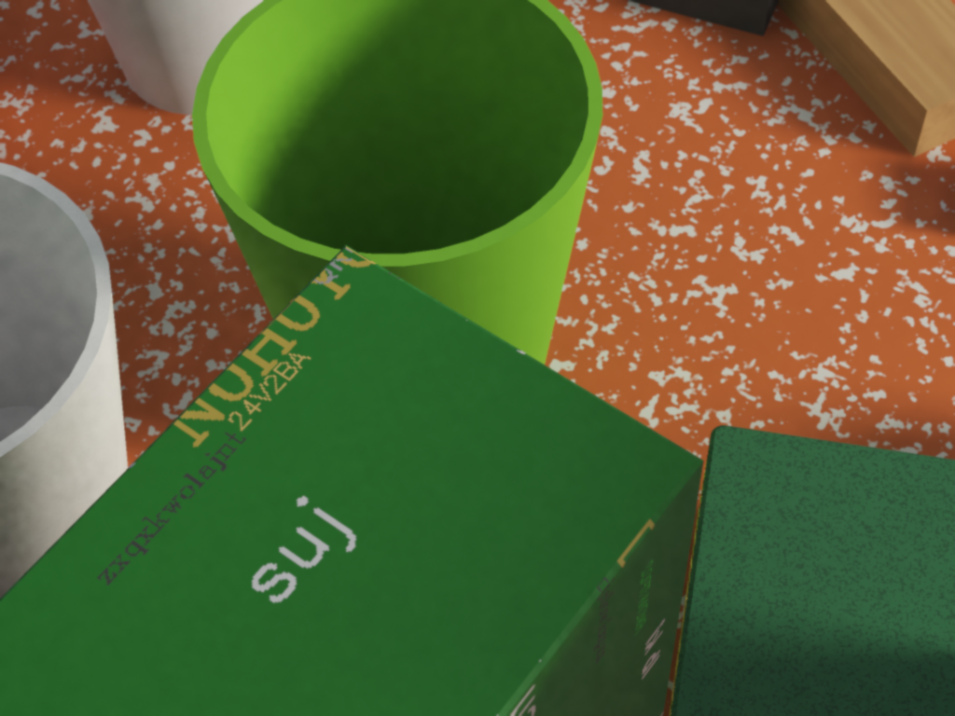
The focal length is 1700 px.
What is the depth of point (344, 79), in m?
0.401
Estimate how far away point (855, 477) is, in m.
0.377
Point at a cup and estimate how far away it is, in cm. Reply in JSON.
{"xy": [407, 148], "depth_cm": 42.2}
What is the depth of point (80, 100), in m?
0.502
